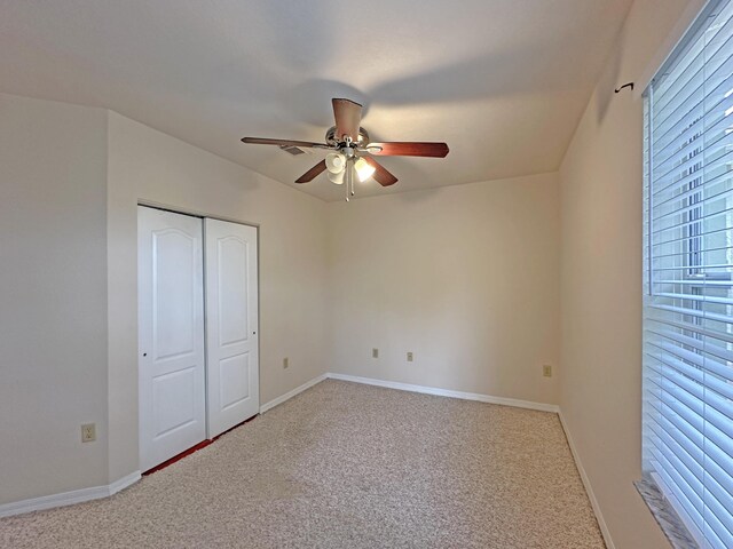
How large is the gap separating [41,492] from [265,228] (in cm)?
246

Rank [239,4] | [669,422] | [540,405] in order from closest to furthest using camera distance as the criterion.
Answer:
1. [669,422]
2. [239,4]
3. [540,405]

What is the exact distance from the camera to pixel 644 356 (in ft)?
3.87

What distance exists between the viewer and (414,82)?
1.71m

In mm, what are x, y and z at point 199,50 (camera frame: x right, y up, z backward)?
(-793, 1066, -1484)

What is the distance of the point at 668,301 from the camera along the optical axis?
109 centimetres

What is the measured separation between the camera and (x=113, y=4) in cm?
123

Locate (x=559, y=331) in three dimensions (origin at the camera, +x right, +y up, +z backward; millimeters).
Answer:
(1948, -572, -3146)

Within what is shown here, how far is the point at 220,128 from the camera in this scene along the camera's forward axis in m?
2.25

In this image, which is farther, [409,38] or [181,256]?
[181,256]

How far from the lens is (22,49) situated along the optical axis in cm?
148

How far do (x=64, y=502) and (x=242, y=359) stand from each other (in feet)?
4.64

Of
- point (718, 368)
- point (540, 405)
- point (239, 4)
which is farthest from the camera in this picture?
point (540, 405)

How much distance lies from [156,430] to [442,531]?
2.08 metres

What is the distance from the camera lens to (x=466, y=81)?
66.9 inches

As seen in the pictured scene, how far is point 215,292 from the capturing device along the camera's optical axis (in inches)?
110

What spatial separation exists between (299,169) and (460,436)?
9.45 feet

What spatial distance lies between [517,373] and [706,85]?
304 centimetres

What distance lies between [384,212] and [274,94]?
7.55ft

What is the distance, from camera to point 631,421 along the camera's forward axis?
4.19 feet

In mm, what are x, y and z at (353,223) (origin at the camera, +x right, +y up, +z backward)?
(-176, 682, -4172)

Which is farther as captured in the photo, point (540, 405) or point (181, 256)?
point (540, 405)

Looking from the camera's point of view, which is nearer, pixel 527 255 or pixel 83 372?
pixel 83 372
